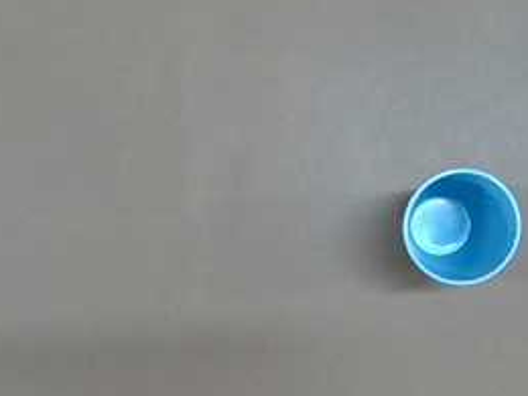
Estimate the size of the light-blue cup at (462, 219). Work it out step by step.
True size ≈ 8.7 cm
Edges: (462, 169), (462, 285)
Size in pixels = 285 - 169 = 116 px
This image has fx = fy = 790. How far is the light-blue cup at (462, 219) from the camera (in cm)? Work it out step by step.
Depth = focal length * true size / size in pixels = 790 * 8.7 / 116 = 59.2 cm
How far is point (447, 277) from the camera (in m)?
0.60
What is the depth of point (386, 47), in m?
0.63
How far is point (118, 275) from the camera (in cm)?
64.8
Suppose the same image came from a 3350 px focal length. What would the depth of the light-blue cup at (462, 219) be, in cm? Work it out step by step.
Depth = focal length * true size / size in pixels = 3350 * 8.7 / 116 = 251.2 cm
